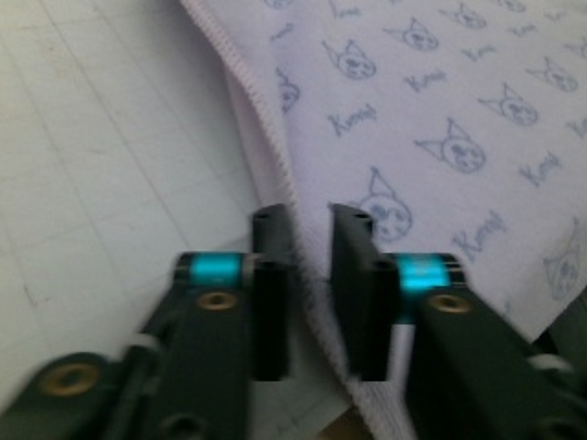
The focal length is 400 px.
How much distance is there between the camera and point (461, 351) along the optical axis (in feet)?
0.198

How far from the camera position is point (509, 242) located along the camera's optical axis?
132 mm

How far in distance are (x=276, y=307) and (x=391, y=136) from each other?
0.098 meters

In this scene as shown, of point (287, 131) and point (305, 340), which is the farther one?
point (287, 131)

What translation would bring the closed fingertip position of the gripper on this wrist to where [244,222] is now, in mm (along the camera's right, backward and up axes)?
(-18, -7, 7)

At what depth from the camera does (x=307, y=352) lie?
0.090m

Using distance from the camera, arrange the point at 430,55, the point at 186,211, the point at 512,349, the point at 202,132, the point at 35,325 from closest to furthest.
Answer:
the point at 512,349
the point at 35,325
the point at 186,211
the point at 202,132
the point at 430,55

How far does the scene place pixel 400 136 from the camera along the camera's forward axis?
15.3cm

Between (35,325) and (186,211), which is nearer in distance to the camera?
(35,325)

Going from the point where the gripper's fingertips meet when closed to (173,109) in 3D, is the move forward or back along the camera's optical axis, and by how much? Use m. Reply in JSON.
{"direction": "forward", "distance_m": 0.027}

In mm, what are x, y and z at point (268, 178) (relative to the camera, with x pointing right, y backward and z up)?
(-7, -115, 12)

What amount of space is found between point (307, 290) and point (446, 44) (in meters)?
0.167

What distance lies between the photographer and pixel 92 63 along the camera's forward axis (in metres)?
0.145

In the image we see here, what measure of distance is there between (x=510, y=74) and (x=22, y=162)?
0.219 metres

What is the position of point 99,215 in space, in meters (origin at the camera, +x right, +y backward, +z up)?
(-0.055, -0.110, 0.001)

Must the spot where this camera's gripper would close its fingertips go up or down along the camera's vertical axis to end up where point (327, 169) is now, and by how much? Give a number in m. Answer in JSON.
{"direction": "up", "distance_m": 0.023}

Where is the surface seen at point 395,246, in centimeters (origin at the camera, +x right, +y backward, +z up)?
(2.8, -11.4, -0.7)

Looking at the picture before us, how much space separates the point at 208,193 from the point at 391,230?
57 mm

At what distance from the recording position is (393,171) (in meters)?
0.137

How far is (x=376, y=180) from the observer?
131mm

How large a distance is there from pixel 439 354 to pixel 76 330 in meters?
0.080

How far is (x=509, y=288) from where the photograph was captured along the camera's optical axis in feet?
0.391

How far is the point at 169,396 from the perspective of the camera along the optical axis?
4.9cm

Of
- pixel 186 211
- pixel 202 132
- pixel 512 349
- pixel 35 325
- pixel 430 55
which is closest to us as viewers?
pixel 512 349

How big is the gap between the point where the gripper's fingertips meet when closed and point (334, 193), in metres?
0.019

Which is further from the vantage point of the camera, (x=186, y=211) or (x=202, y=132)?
(x=202, y=132)

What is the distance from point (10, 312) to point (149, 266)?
33 mm
